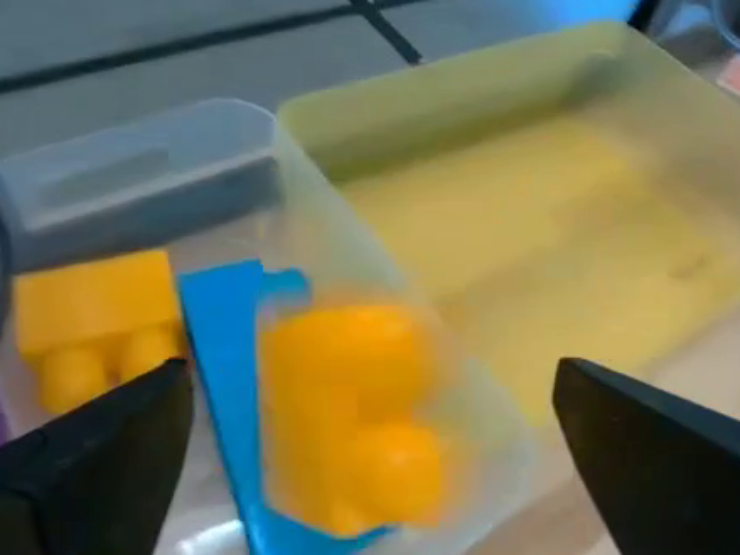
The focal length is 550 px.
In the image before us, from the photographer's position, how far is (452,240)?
0.32 meters

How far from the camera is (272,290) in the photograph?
9.20 inches

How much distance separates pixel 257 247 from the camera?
28.3 cm

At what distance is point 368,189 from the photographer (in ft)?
1.06

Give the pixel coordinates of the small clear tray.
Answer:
[128,167]

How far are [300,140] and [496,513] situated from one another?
0.646 feet

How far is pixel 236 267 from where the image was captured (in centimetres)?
23.7

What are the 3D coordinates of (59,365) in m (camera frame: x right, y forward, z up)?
(-0.119, 0.200, -0.034)

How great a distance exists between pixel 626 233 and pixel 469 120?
0.392ft

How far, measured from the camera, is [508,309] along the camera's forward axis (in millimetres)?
296

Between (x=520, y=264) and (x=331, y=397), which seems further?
(x=520, y=264)

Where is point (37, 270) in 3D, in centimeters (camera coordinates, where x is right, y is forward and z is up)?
(-14.9, 23.5, 0.3)

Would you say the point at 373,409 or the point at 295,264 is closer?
the point at 373,409

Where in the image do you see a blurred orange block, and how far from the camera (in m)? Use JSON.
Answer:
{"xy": [348, 415], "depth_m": 0.170}

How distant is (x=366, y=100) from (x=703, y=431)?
24.7 cm

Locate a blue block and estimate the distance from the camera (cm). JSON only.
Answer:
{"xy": [233, 346], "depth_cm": 21.6}

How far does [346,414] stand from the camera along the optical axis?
17.0 cm

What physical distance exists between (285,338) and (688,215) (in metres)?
0.30

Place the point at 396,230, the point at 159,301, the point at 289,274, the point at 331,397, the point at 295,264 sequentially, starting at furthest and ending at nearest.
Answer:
the point at 396,230
the point at 295,264
the point at 289,274
the point at 159,301
the point at 331,397

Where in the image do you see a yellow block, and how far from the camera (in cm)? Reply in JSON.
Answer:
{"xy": [95, 319], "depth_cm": 21.0}

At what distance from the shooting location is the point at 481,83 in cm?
33.9
